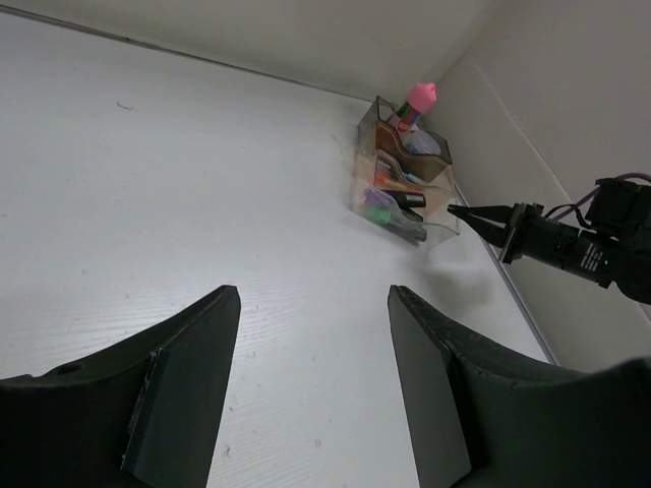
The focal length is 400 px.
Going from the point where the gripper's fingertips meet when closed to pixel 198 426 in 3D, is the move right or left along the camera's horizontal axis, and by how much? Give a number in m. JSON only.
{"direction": "left", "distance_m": 0.028}

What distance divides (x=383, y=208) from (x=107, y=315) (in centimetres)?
37.5

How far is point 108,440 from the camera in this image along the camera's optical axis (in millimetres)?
62

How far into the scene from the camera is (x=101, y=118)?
1.437 ft

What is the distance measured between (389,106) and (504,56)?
0.901 feet

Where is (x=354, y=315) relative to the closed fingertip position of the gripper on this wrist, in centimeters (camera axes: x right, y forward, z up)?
(3.8, 33.7, -6.4)

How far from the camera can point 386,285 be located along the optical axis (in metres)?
0.541

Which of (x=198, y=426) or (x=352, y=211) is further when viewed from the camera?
(x=352, y=211)

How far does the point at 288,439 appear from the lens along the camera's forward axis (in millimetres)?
367

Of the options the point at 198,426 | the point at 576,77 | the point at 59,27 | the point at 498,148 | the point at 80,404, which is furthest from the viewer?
the point at 498,148

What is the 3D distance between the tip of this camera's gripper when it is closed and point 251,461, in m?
0.260

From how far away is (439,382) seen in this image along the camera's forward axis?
0.267 feet

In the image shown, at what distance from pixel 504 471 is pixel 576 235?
492 millimetres

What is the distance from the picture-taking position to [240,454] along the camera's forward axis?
1.112ft

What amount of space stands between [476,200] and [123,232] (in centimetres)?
67.9

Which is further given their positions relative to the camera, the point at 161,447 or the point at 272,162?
the point at 272,162

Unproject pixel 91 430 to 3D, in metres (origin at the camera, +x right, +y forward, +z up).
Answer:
(-0.034, 0.057, -0.026)

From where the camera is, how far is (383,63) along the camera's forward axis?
2.497 feet

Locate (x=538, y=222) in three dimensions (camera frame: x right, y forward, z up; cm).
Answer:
(25.9, 48.8, 3.4)

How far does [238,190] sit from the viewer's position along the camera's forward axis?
49.1 centimetres

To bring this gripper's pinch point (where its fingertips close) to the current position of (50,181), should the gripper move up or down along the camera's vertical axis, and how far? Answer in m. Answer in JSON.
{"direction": "up", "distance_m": 0.081}

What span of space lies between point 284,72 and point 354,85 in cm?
16.1

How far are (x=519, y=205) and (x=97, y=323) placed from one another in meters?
0.476

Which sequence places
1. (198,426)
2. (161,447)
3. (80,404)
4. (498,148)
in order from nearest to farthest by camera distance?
(80,404), (161,447), (198,426), (498,148)

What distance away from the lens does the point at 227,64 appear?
24.29 inches

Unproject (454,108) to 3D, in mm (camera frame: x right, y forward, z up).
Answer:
(271, 853, 305)
